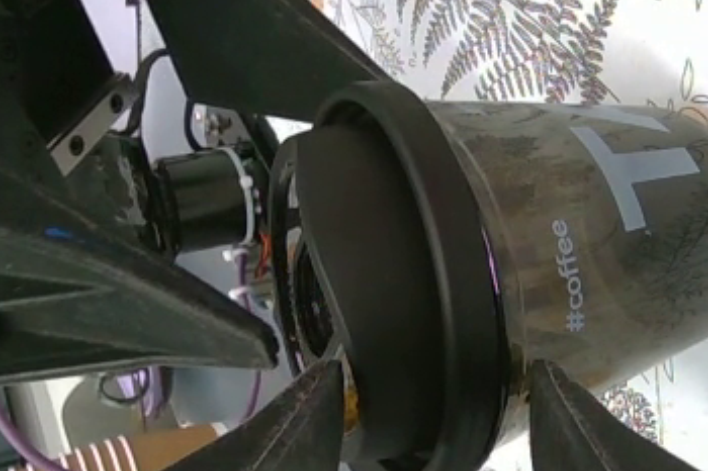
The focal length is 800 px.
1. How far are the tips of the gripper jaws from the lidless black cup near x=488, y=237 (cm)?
approx. 3 centimetres
